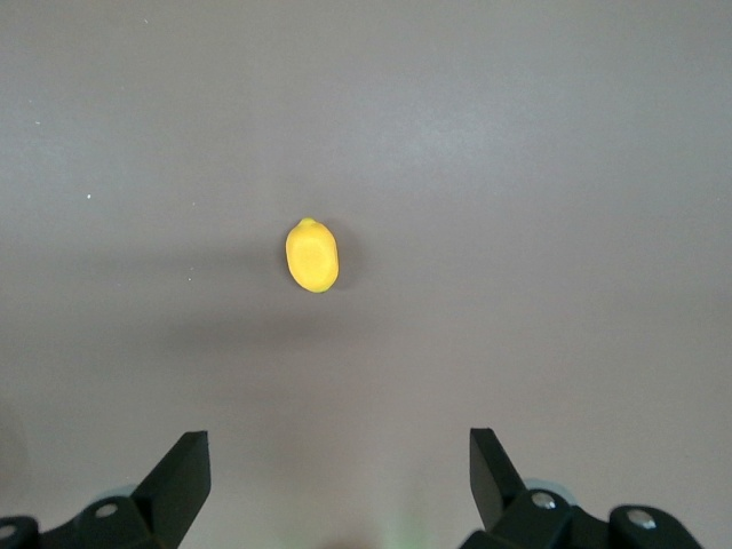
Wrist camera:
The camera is 562 millimeters above the table.
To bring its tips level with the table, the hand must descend 413 millimeters.
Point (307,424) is 0 millimeters above the table.
